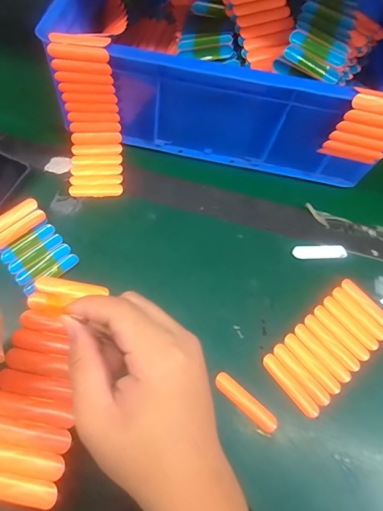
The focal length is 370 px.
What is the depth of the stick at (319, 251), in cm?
41.3
